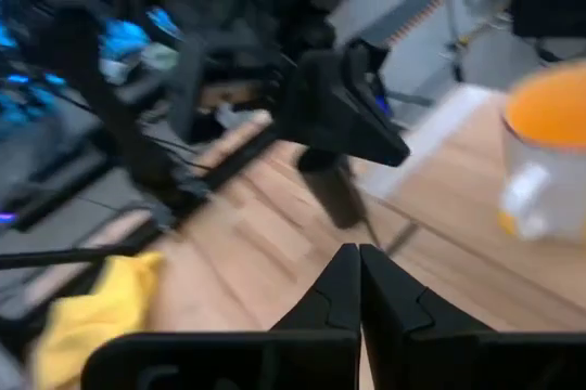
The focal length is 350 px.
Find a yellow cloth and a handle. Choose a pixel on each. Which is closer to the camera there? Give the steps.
Yellow cloth: pixel (94, 317), depth: about 55.7 cm
Handle: pixel (531, 180), depth: about 20.8 cm
Comparison: 20.8 < 55.7
Closer to the camera: handle
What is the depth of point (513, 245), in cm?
27.4
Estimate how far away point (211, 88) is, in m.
0.166
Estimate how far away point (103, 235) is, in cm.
79.3
